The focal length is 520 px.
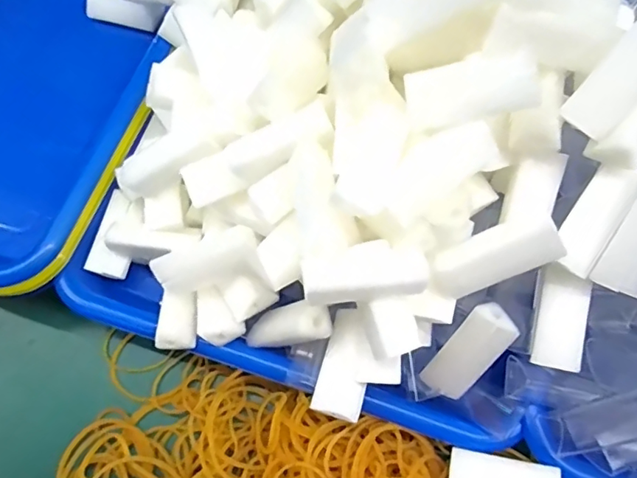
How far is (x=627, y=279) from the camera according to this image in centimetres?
19.5

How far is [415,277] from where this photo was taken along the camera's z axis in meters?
0.19

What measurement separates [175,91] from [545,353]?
20.1 centimetres

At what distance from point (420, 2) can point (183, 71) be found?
4.75 inches

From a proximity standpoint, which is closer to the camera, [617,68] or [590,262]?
[617,68]

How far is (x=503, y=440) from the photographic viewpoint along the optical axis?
0.774ft

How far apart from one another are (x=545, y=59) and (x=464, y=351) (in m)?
0.12

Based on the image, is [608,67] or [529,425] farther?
[529,425]

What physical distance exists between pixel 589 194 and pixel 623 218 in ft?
0.05

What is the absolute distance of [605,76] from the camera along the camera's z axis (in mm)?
178

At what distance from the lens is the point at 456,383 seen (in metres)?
0.23

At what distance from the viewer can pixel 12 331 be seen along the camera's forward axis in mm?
277

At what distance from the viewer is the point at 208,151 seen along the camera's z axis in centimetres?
22.7

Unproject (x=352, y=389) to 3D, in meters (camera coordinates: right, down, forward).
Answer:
(0.014, 0.062, 0.214)

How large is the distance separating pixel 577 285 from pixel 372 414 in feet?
0.34

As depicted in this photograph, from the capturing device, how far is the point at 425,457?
0.24 metres

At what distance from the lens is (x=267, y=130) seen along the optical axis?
21.8 centimetres

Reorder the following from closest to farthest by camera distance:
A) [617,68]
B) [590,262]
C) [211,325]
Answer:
[617,68] → [590,262] → [211,325]

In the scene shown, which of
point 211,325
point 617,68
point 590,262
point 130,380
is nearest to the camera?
point 617,68

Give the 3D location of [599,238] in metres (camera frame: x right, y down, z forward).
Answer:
(0.107, 0.000, 0.196)

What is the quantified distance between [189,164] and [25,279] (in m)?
0.10

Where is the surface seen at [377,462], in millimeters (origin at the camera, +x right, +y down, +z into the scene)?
(26, 99, 230)
